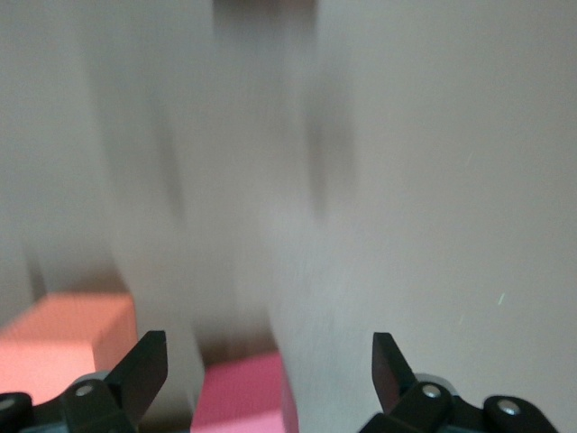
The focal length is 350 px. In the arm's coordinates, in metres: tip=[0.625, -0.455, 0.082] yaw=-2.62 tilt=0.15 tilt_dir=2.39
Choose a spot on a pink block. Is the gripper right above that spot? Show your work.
Pink block: pixel (245, 396)
Spot straight below the gripper: (271, 278)
Error right in the picture ≈ -0.019 m
Error up in the picture ≈ -0.067 m
Picture right, in the arm's axes = (cos(yaw), sin(yaw)) = (cos(-2.62), sin(-2.62)) = (-0.867, -0.498)
Picture up, in the arm's axes = (-sin(yaw), cos(yaw)) = (0.498, -0.867)
Move = error right × picture right + error up × picture up = -0.019 × (-0.867, -0.498) + (-0.067) × (0.498, -0.867) = (-0.017, 0.068) m
New position = tip + move = (0.625, -0.455) + (-0.017, 0.068) = (0.608, -0.387) m
Distance to move = √((-0.017)² + 0.068²) = 0.070 m
Lined up (within 0.02 m)? 0.070 ≥ 0.02, so no
